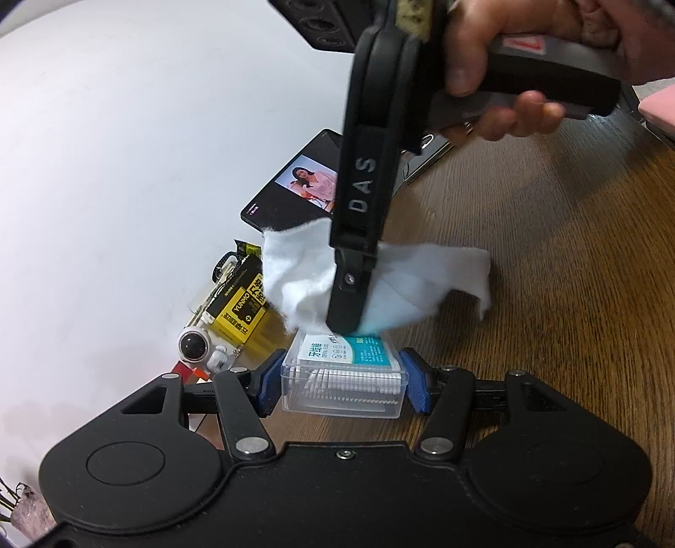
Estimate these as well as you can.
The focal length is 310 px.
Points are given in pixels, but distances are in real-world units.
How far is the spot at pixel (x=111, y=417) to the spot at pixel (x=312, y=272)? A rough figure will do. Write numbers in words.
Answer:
eleven centimetres
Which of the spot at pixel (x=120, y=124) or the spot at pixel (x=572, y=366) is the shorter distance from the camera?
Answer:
the spot at pixel (x=572, y=366)
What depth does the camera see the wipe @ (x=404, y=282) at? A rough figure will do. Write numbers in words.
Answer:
fifteen centimetres
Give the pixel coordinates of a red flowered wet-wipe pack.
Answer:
no red flowered wet-wipe pack in this image
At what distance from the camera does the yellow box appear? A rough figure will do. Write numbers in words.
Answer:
sixty-eight centimetres
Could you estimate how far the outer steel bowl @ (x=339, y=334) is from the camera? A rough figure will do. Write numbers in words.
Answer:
outer steel bowl not visible
